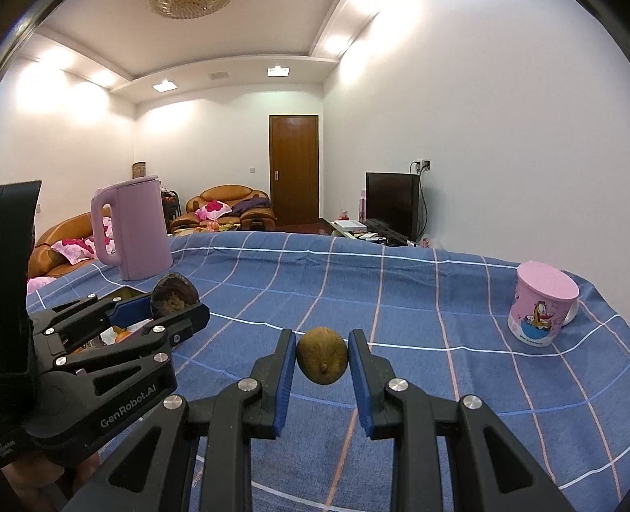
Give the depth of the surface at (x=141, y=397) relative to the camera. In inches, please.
2.7 in

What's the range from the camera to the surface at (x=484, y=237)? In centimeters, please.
106.9 cm

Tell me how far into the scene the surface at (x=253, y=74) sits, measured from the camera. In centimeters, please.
328.4 cm

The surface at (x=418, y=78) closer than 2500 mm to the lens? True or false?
true

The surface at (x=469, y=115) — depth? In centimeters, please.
101.4 cm

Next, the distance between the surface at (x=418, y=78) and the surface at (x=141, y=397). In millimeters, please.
2041 mm

